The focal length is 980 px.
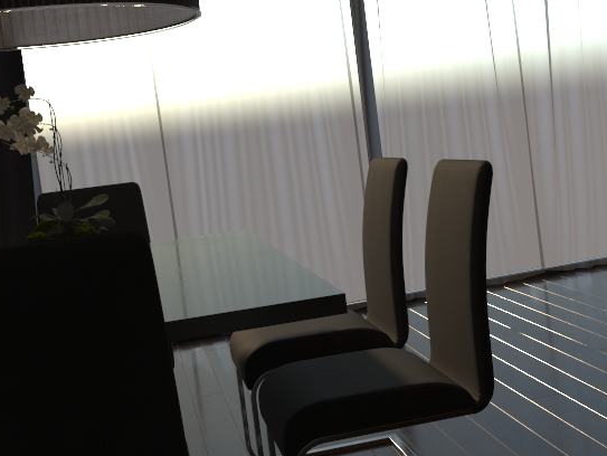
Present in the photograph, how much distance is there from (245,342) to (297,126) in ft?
8.82

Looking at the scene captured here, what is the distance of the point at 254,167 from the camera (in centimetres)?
547

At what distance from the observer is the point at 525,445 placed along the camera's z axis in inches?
123

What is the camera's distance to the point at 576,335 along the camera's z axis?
4447 mm

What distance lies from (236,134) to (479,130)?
148cm

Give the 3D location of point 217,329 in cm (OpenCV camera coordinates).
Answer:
(-16, 19, 188)

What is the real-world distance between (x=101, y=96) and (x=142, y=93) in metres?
0.22

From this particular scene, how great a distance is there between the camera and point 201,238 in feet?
11.0

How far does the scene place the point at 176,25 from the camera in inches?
109

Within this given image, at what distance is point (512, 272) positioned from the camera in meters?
5.96

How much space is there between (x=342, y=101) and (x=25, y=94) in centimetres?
344

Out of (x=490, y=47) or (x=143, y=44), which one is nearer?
(x=143, y=44)

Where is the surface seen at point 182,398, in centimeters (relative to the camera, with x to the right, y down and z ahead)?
(-52, 73, 429)

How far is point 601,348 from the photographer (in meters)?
4.17

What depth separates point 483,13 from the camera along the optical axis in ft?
18.8

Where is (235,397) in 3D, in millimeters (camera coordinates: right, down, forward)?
(-285, 711, 4193)

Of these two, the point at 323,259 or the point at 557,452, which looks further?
the point at 323,259

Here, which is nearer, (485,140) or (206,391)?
(206,391)

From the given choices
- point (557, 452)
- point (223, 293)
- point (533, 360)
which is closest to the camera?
point (223, 293)

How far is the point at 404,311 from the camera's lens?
2.93 metres

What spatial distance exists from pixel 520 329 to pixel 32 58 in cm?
282

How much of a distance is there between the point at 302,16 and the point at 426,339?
77.1 inches

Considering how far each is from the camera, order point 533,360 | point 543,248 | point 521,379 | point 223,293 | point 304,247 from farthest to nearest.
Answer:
point 543,248 → point 304,247 → point 533,360 → point 521,379 → point 223,293
